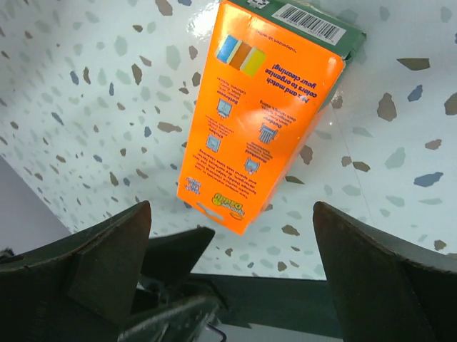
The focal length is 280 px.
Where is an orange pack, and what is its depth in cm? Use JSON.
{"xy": [280, 55], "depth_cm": 13.8}
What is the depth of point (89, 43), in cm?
27.6
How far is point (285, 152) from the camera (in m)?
0.169
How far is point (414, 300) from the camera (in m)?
0.067
